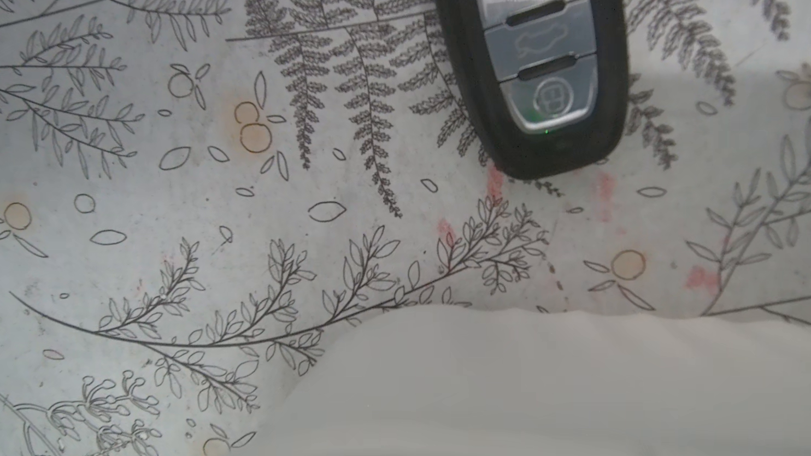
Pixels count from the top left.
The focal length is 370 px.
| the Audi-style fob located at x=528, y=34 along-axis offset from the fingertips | 2.3 cm |
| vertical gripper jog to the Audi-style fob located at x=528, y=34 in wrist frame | Up: 8.2 cm |
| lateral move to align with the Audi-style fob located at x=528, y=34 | Right: 2.3 cm |
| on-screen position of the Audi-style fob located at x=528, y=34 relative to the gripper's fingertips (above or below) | Above |
